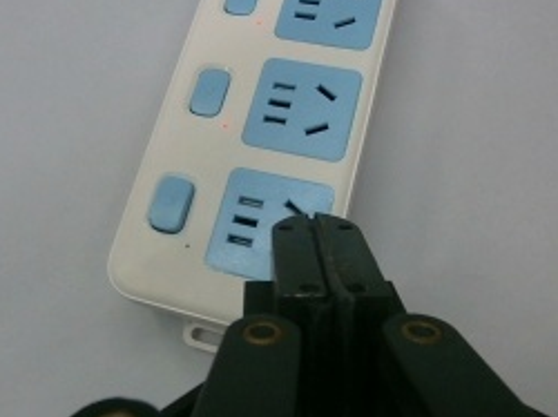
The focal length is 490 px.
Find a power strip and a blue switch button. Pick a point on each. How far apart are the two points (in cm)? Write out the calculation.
Power strip: pixel (260, 128), depth ≈ 16.1 cm
Blue switch button: pixel (172, 201), depth ≈ 15.7 cm
Offset in the image plane ≈ 3.7 cm
Depth offset = 16.1 − 15.7 = 0.4 cm
Straight-line distance = √(offset in the image plane² + depth offset²) = √(3.7² + 0.4²) = 3.7 cm
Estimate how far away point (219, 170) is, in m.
0.159
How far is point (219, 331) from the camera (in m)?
0.166
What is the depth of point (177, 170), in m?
0.161
